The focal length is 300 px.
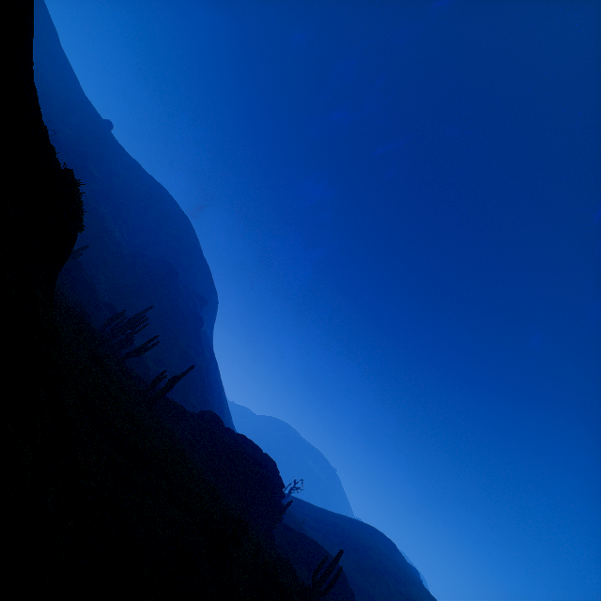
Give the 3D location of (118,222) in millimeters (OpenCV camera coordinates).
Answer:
(-46221, -19945, 76438)

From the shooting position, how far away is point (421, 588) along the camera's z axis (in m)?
67.2

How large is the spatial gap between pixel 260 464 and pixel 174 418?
393 inches

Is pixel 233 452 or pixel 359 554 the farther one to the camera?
pixel 359 554

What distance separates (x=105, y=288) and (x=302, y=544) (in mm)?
51720

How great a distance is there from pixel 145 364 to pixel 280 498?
25917mm

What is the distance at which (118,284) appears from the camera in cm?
6044

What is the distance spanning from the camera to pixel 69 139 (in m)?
72.1

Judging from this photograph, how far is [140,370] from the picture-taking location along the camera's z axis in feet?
133

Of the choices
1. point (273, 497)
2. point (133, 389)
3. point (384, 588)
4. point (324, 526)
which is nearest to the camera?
point (133, 389)

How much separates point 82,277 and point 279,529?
40.9 meters

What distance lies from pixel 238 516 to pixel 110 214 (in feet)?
258

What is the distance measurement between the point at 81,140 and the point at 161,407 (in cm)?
8189

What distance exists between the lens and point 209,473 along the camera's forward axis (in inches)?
889

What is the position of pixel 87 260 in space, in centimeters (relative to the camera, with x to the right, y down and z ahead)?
(-3920, -735, 5538)

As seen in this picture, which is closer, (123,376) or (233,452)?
(123,376)

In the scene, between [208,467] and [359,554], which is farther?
[359,554]

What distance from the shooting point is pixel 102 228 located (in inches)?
2537

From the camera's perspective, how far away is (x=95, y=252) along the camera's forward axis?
58.4 metres

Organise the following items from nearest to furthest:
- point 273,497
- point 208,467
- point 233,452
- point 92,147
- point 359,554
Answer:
point 208,467
point 233,452
point 273,497
point 359,554
point 92,147

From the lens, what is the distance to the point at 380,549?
72438mm

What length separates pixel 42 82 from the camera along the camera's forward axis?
3103 inches

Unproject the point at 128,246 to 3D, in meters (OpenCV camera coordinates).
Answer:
(-42.97, -13.47, 74.94)
